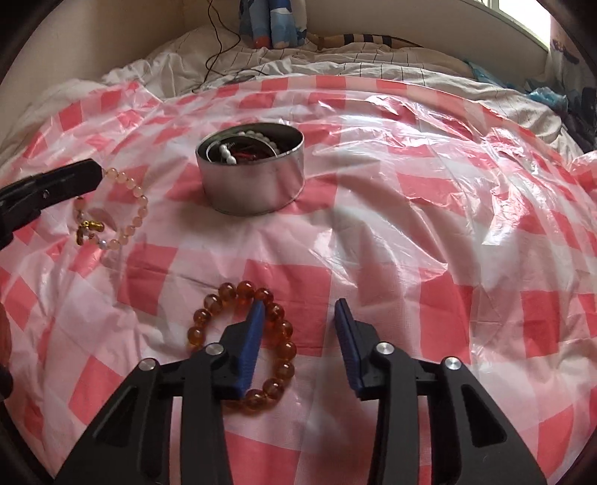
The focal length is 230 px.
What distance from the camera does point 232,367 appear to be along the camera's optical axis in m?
0.071

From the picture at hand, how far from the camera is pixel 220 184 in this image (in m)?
0.171

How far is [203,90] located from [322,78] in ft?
1.135

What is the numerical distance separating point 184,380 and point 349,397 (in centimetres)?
7.8

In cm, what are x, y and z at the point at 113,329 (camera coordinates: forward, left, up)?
(12.8, 14.7, -6.2)

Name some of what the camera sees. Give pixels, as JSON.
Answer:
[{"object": "amber bead bracelet", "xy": [284, 350]}, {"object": "pale pink bead bracelet", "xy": [131, 209]}]

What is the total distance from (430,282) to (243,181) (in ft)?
0.480

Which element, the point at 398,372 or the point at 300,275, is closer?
the point at 398,372

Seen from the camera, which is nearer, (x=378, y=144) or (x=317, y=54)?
(x=378, y=144)

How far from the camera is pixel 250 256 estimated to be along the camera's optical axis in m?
0.151

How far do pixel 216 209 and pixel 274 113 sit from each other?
18.9cm

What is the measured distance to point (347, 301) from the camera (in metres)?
0.127

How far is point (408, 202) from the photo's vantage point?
0.152 meters

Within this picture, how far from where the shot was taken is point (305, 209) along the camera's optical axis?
0.601 feet

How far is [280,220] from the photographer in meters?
0.176

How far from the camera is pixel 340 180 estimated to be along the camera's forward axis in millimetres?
197

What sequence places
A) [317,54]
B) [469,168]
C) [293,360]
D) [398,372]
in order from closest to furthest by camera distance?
[398,372] < [293,360] < [469,168] < [317,54]

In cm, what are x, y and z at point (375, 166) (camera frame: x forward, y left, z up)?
(19.2, -6.9, 7.6)
